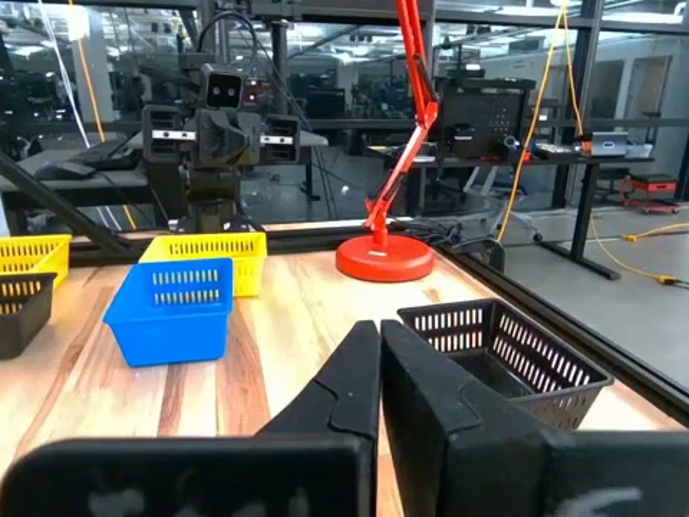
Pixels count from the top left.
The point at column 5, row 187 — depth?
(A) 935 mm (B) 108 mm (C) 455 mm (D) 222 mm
A
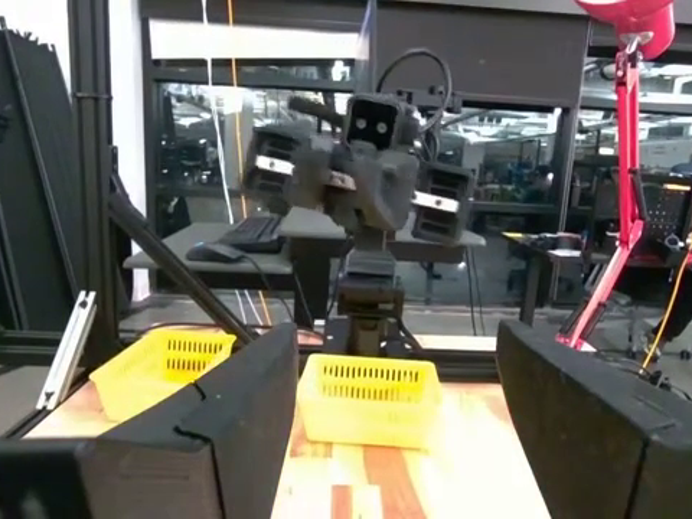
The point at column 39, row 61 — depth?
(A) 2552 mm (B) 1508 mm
A
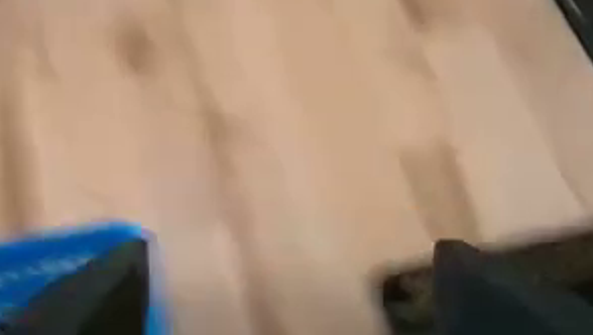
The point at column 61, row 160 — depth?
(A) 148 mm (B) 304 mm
B
